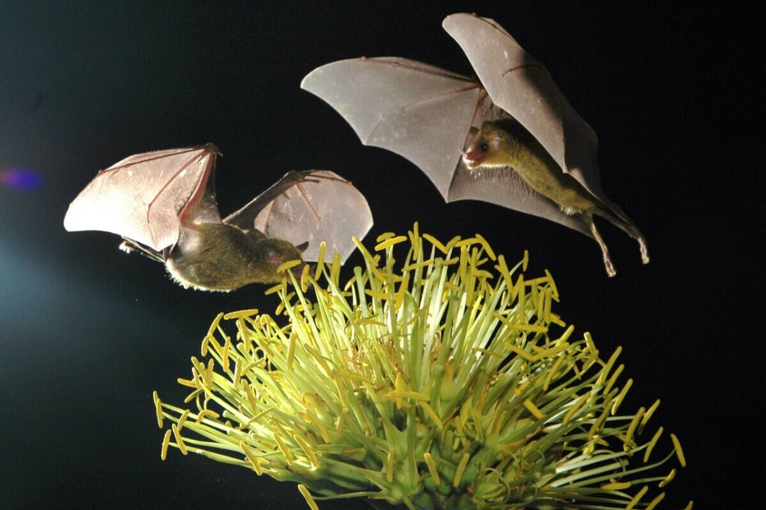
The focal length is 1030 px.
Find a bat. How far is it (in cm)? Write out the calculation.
Location: (482, 127)
Opposite edges: (322, 65), (644, 237)
Size in the image = √((644 - 322)² + (237 - 65)²) = 365 px
Actual size ≈ 18.0 cm
Depth = focal length × actual size / size in the image = 1030 × 18.0 / 365 = 50.8 cm
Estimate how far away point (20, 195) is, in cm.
51.4
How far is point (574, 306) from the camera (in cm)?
52.7
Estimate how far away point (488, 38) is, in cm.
44.9
